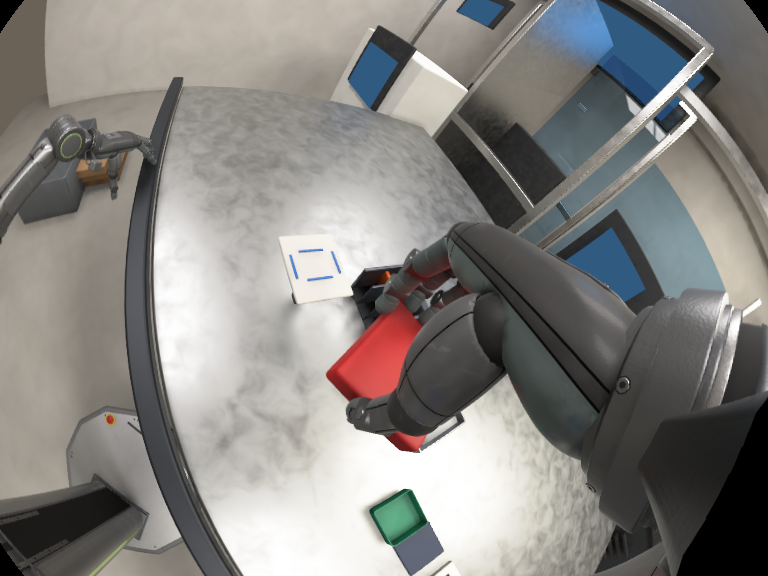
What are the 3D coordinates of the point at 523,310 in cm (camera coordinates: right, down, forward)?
(3.9, 0.6, 7.1)

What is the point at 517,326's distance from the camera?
0.07 m

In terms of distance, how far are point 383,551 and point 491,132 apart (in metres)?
2.77

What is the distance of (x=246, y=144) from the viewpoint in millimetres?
744

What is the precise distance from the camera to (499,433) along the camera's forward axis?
677 millimetres

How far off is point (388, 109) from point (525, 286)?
1688mm

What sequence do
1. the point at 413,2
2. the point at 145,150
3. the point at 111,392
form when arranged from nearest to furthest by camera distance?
the point at 145,150 → the point at 111,392 → the point at 413,2

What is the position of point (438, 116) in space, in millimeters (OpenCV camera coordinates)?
(345, -1087, 1508)

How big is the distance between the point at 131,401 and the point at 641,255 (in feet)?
9.09

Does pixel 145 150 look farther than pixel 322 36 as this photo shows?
No

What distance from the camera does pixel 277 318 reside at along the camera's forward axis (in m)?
0.55

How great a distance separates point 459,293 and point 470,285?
10.5 cm

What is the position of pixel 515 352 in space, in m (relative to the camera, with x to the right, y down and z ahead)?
(0.036, 0.018, 0.070)

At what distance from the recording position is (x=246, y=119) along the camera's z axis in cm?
80.5

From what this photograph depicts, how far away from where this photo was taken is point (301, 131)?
3.003 feet

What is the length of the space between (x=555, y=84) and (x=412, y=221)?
2.24 metres

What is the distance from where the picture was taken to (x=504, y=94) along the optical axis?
1.70m

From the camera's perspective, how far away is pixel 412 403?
101mm

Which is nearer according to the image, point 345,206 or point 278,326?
point 278,326

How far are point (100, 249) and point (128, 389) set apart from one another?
2.722 ft

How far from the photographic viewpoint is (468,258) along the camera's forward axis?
0.11m

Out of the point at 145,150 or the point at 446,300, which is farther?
the point at 145,150

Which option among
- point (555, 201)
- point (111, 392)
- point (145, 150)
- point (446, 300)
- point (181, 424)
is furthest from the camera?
point (555, 201)
